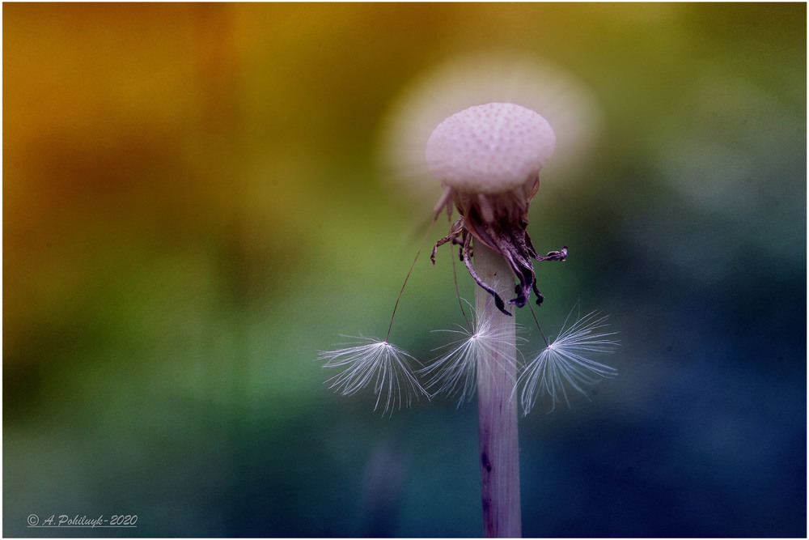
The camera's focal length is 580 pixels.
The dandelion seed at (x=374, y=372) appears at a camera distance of 5cm.
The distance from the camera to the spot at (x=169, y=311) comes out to 5cm.
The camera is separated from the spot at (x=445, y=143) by 3cm.
